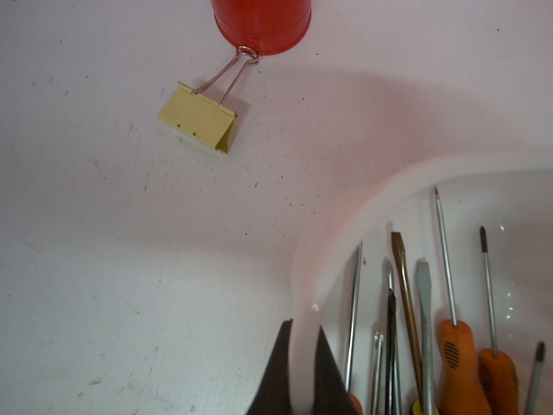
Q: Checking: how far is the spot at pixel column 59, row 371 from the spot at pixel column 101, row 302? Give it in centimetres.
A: 4.8 centimetres
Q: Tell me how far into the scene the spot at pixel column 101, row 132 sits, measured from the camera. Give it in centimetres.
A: About 20.7 centimetres from the camera.
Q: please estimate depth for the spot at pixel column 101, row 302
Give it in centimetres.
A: 18.3 centimetres from the camera.
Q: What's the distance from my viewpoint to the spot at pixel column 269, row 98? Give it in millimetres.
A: 205 millimetres from the camera.
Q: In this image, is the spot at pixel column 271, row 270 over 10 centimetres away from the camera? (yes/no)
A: Yes.
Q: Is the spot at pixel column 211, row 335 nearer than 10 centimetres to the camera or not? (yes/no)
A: No.
